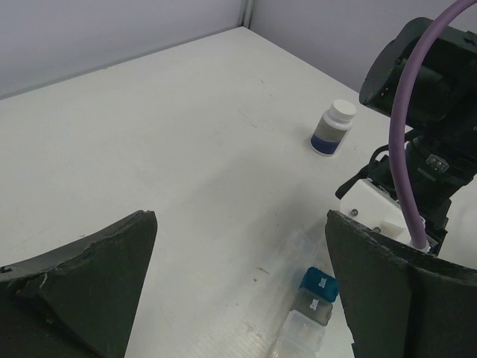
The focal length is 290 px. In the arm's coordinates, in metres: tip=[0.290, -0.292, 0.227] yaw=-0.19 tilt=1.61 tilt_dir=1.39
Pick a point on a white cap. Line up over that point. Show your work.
White cap: pixel (341, 111)
Spot straight below the gripper: (204, 330)
Offset right in the picture ≈ 0.171 m
Offset up in the picture ≈ 0.291 m
Picture right, in the arm's axes = (cos(yaw), sin(yaw)) = (cos(-0.19), sin(-0.19)) = (0.982, -0.189)
Picture up, in the arm's axes = (-sin(yaw), cos(yaw)) = (0.189, 0.982)
Move = offset right × picture right + offset up × picture up = 0.171 × (0.982, -0.189) + 0.291 × (0.189, 0.982) = (0.223, 0.253) m
Target = tip + move = (0.290, -0.292) + (0.223, 0.253) = (0.513, -0.039) m
Distance to move = √(0.223² + 0.253²) = 0.337 m
Already lined up (within 0.02 m)? 0.337 ≥ 0.02, so no
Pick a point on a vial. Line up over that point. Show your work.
Vial: pixel (335, 124)
Spot straight below the gripper: (204, 330)
Offset right in the picture ≈ 0.169 m
Offset up in the picture ≈ 0.284 m
Picture right, in the arm's axes = (cos(yaw), sin(yaw)) = (cos(-0.19), sin(-0.19)) = (0.982, -0.189)
Picture up, in the arm's axes = (-sin(yaw), cos(yaw)) = (0.189, 0.982)
Move = offset right × picture right + offset up × picture up = 0.169 × (0.982, -0.189) + 0.284 × (0.189, 0.982) = (0.220, 0.247) m
Target = tip + move = (0.290, -0.292) + (0.220, 0.247) = (0.510, -0.045) m
Distance to move = √(0.220² + 0.247²) = 0.331 m
Already lined up (within 0.02 m)? 0.331 ≥ 0.02, so no
